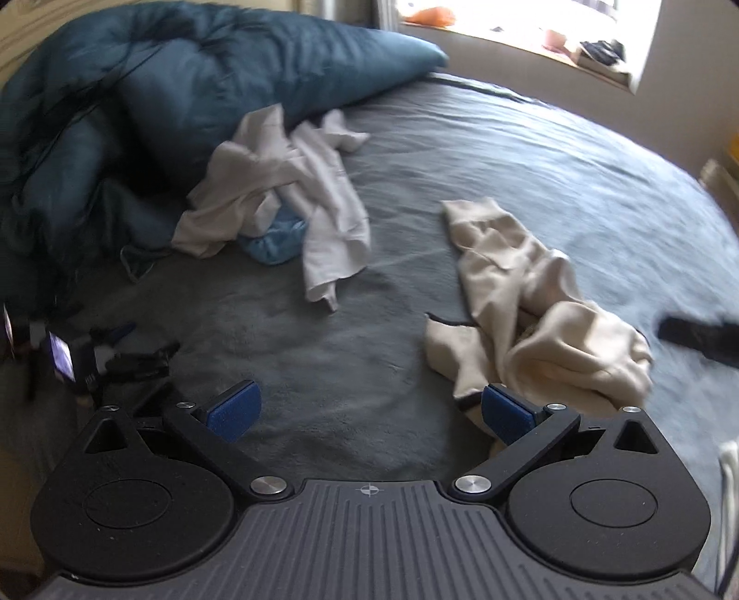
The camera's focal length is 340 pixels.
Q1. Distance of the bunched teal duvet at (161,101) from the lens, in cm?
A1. 45.1

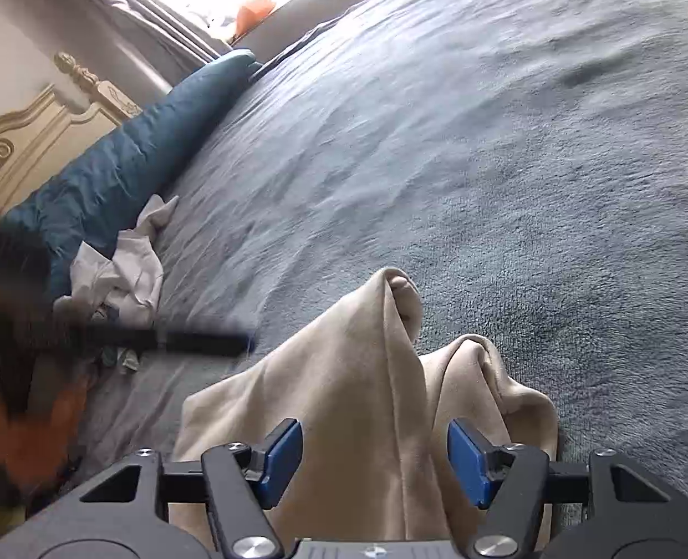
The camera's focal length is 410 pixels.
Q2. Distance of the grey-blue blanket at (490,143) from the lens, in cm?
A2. 33.8

